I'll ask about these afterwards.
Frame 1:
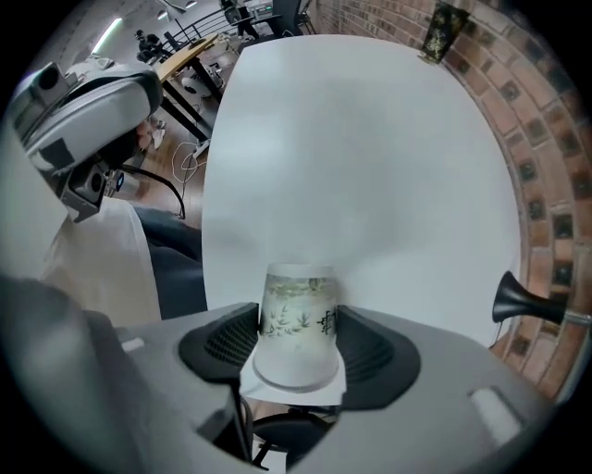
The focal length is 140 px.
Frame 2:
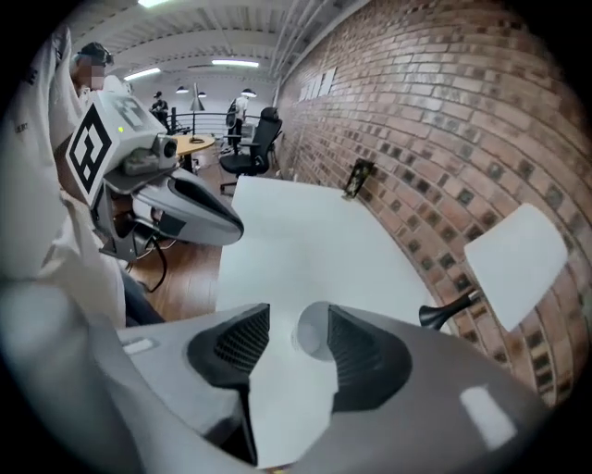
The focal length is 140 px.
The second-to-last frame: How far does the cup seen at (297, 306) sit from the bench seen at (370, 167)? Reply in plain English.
It's about 0.162 meters.
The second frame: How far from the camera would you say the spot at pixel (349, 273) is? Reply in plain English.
0.341 meters from the camera.
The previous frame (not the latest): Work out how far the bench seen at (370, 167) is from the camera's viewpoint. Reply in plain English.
That's 0.141 meters.
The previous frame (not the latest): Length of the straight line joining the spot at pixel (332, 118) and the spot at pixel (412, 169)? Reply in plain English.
About 0.122 meters.
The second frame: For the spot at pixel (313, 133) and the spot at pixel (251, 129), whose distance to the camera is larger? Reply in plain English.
The spot at pixel (251, 129), I'd say.
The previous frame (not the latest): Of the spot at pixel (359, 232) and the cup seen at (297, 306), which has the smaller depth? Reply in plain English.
The cup seen at (297, 306), I think.
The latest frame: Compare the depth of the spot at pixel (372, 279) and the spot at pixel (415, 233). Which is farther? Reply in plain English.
I'd go with the spot at pixel (415, 233).
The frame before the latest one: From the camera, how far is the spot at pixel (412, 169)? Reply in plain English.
Looks like 0.134 meters.
